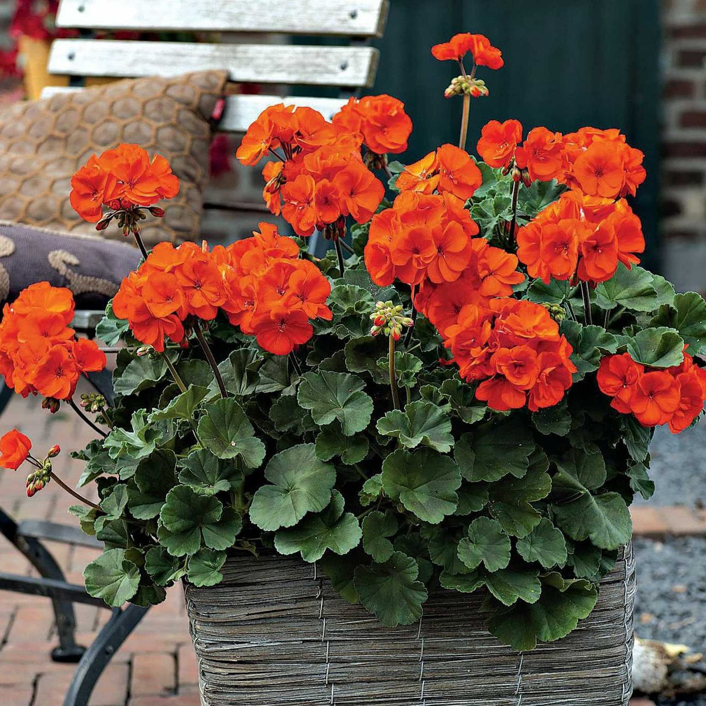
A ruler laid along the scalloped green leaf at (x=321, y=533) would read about 0.07 m.
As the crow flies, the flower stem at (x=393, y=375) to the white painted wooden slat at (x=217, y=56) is 1.17 m.
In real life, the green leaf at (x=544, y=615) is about 0.10 m long.
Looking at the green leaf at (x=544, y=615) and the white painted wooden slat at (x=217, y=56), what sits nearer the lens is the green leaf.
